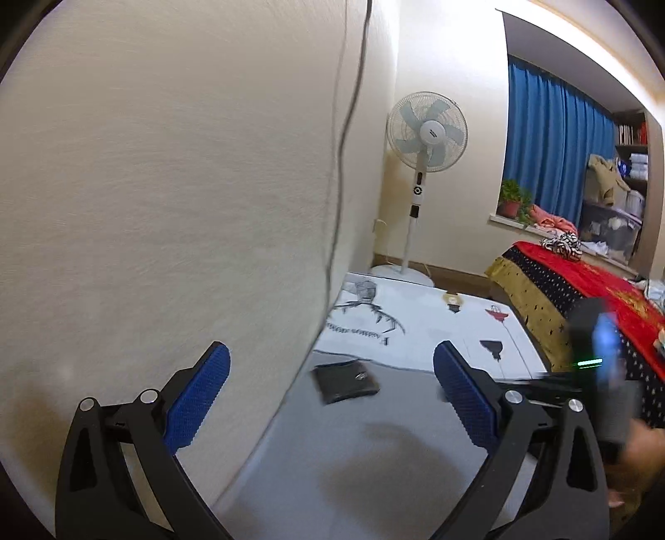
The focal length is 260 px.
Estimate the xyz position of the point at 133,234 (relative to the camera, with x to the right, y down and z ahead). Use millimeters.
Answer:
(-80, -15, 78)

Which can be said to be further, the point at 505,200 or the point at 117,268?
the point at 505,200

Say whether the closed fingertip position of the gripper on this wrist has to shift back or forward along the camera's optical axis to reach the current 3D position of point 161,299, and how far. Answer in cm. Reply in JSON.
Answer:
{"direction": "back", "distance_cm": 3.0}

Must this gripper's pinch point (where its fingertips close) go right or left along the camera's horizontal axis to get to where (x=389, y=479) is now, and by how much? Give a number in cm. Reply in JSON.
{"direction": "right", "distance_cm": 6.2}

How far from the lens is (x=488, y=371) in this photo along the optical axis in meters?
0.377

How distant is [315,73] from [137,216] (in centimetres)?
22.4

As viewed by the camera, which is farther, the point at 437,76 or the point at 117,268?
the point at 437,76

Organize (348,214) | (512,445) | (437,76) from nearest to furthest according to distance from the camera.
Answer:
(512,445) → (348,214) → (437,76)

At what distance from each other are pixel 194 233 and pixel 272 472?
25.1cm

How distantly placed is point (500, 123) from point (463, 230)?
80.0 cm

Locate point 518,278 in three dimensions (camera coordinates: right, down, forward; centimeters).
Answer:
(81.1, 3.0, 90.9)

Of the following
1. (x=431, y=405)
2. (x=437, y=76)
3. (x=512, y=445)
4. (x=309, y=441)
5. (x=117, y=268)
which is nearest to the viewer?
(x=512, y=445)

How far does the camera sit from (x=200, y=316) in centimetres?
13.3

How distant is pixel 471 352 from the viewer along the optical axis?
0.430 metres

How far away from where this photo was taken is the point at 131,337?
8.3cm

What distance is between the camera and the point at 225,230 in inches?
5.65

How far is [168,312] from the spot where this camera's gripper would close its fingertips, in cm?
8.6

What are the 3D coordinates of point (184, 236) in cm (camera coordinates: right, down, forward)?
(-7.3, -1.7, 11.0)

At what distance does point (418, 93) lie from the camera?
987 mm

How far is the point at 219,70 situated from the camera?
0.302ft

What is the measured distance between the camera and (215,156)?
11.7 cm

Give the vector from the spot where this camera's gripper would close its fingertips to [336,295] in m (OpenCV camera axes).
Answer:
(0.008, 0.022, 0.453)

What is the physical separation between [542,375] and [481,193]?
1380 mm

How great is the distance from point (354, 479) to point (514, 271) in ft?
3.679

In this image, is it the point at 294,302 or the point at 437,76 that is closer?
the point at 294,302

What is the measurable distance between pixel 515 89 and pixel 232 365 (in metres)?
2.784

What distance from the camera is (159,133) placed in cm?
7.7
